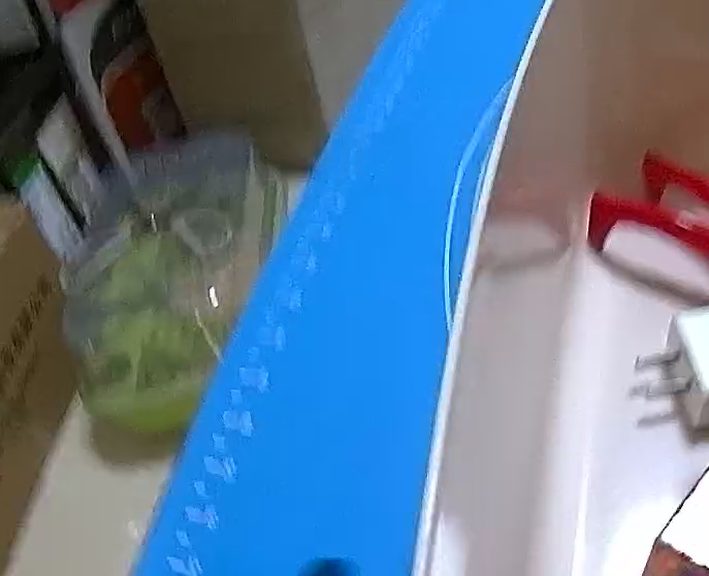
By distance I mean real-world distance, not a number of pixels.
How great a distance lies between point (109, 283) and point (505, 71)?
547 millimetres

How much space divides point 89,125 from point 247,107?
226 millimetres

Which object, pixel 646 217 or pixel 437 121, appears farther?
pixel 437 121

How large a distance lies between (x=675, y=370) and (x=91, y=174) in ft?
3.152

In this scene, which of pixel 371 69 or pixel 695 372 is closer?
pixel 695 372

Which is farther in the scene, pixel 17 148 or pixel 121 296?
pixel 17 148

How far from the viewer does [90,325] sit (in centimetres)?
79.3

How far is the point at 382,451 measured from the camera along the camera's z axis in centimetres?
26.5

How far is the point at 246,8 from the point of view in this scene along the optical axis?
937mm

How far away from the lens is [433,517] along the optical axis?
115mm

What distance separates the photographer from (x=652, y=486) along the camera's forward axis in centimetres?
22.8

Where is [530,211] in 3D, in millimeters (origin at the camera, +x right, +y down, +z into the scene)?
(48, -22, 209)

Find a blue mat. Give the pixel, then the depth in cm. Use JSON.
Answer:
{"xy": [347, 298], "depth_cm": 31.7}

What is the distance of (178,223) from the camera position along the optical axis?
0.824 m

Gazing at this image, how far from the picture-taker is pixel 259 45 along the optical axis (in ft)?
3.205

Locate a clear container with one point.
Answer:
(160,298)

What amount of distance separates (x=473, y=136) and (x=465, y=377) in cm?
25.4

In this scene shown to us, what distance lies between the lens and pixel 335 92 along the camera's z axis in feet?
3.414

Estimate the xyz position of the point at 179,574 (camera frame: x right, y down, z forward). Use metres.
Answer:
(-0.064, 0.096, 0.250)
